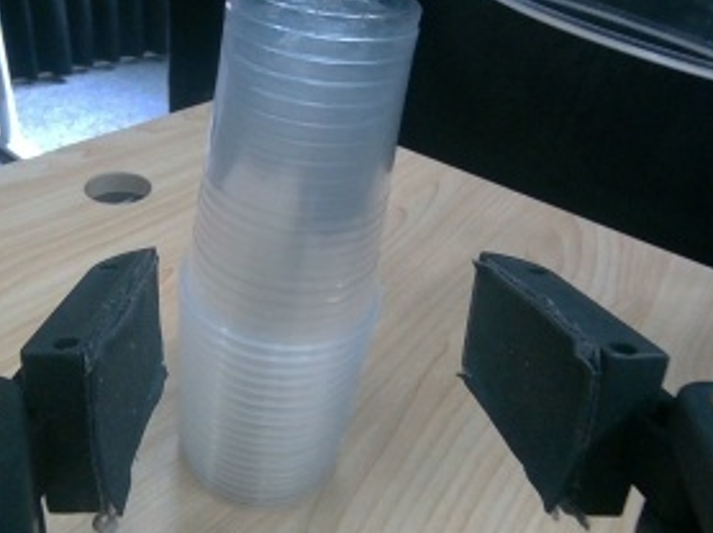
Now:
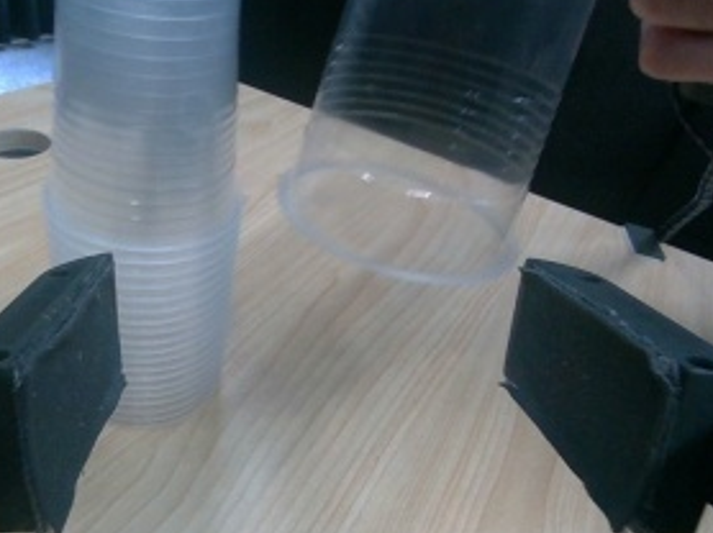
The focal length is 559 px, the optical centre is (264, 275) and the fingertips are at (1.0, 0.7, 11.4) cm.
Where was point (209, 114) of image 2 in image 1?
[362, 189]
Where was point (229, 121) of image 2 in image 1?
[382, 196]
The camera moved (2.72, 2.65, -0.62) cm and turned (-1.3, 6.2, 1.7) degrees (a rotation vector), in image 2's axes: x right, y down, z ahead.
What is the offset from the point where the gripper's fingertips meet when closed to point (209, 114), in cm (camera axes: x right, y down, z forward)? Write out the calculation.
Match in image 1: (362, 189)
Lens distortion: small
Without the rotation = (362, 189) rotated by (1.3, -6.2, -1.7) degrees = (298, 175)
Shift in x = 298 - 209 = 89 px
Pixels from centre = 298 - 264 = 34 px
Depth = (focal length · move right - pixels from centre · move ahead) / shift = (559 · 2.72 - 34 · (-0.62)) / 89 = (1520.48 - (-21.08)) / 89 = 1541.56 / 89 = 17.3 cm
Right of the camera = (x - centre x) · depth / focal length = (209 - 264) · 17.3 / 559 = -1.7 cm
Down from the camera = (y - centre y) · depth / focal length = (114 - 275) · 17.3 / 559 = -5.0 cm
From the fingertips = (right, down, depth) - fingertips = (-1.7, -5.0, 17.3) - (1.0, 0.7, 11.4) = (-2.7, -5.7, 5.9) cm
Between the fingers? no
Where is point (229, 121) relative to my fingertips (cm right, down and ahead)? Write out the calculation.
Match in image 1: (382, 196)
Lens distortion: small
Without the rotation = (382, 196) rotated by (1.3, -6.2, -1.7) degrees = (318, 182)
Shift in x = 318 - 229 = 89 px
Pixels from centre = 318 - 264 = 54 px
Depth = (focal length · move right - pixels from centre · move ahead) / shift = (559 · 2.72 - 54 · (-0.62)) / 89 = (1520.48 - (-33.48)) / 89 = 1553.96 / 89 = 17.5 cm
Right of the camera = (x - centre x) · depth / focal length = (229 - 264) · 17.5 / 559 = -1.1 cm
Down from the camera = (y - centre y) · depth / focal length = (121 - 275) · 17.5 / 559 = -4.8 cm
From the fingertips = (right, down, depth) - fingertips = (-1.1, -4.8, 17.5) - (1.0, 0.7, 11.4) = (-2.1, -5.5, 6.1) cm
Between the fingers? no
